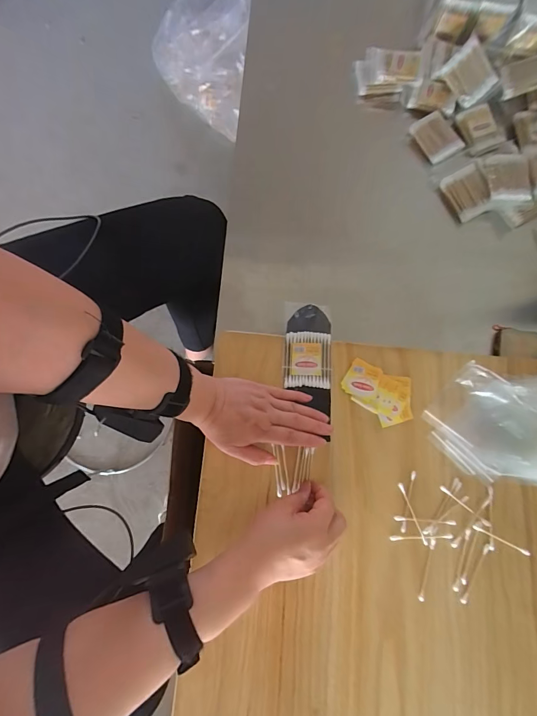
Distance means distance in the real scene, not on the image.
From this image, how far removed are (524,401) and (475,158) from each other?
1.282 feet

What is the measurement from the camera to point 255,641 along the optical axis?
39.7 cm

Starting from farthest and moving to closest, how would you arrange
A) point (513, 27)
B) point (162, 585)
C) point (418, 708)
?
point (513, 27) > point (418, 708) > point (162, 585)

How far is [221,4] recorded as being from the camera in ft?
3.224

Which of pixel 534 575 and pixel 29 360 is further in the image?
pixel 534 575

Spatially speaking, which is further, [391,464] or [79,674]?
[391,464]

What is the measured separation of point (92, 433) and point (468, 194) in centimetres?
98.5

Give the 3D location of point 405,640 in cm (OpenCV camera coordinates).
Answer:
(16.0, 33.1, 39.9)

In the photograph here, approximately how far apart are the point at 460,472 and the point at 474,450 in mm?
33

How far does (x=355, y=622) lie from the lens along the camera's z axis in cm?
40.4

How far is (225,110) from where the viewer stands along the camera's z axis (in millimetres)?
1028

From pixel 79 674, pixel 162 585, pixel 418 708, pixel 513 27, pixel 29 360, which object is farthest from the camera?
pixel 513 27

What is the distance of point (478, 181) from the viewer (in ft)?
1.710

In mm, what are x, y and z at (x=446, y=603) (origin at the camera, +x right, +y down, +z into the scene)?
(211, 291, 403)

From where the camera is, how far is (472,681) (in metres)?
0.389

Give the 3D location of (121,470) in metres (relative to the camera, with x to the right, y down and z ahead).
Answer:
(-0.389, 0.296, 0.899)

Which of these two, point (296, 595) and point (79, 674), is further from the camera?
point (296, 595)

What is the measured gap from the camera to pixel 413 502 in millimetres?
421

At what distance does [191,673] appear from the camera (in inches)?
15.09

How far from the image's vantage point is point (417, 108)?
1.841 feet

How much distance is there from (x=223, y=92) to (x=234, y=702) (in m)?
1.355

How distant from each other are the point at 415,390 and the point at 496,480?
14.1cm

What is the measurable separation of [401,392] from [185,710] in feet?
1.449
